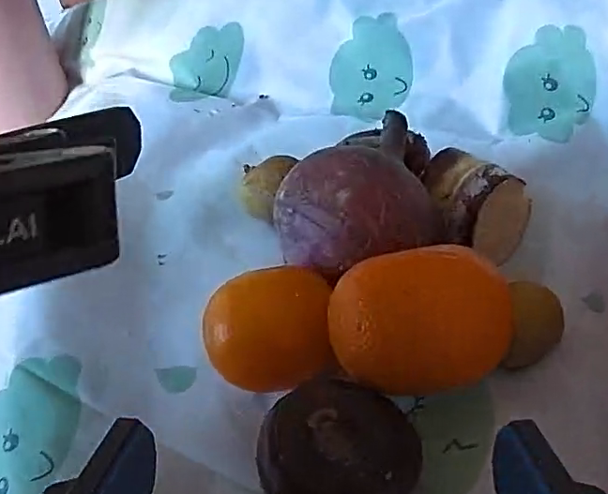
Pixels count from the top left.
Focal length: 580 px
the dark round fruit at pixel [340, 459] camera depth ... 4.8 in
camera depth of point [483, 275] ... 5.4 in
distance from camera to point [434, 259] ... 5.4 in
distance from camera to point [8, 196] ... 3.2 in
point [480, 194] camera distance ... 7.0 in
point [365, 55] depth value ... 11.3 in
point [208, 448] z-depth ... 6.0 in
